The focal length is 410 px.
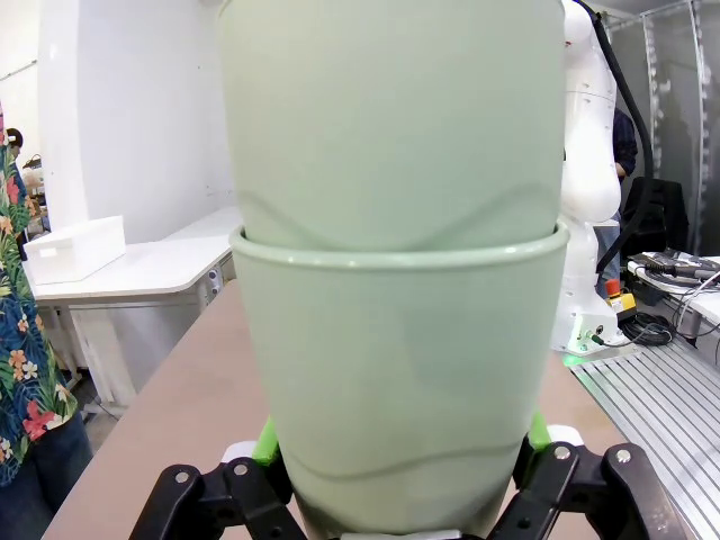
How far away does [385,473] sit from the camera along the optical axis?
3.26 inches

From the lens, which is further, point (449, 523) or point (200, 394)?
point (200, 394)

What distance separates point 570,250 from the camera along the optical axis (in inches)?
30.03

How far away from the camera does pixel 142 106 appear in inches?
80.00

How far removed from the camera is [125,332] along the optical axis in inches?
74.10

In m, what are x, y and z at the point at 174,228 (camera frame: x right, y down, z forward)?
(-1.272, -0.334, 2.560)

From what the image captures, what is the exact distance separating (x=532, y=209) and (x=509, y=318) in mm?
20

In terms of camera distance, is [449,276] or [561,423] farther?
[561,423]

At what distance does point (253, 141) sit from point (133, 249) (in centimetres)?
163.6

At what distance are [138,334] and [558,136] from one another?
2.363 metres

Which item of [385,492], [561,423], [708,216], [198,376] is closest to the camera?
[385,492]

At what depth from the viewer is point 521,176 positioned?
64mm

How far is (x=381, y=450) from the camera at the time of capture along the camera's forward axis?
3.16 inches

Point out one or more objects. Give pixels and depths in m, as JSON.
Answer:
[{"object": "white box", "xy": [73, 246], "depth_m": 1.059}]

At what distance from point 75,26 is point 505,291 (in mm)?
2139

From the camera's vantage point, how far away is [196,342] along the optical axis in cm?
65.7

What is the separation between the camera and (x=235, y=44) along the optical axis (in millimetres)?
62

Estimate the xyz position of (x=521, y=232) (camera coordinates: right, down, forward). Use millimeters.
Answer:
(28, -8, 68)
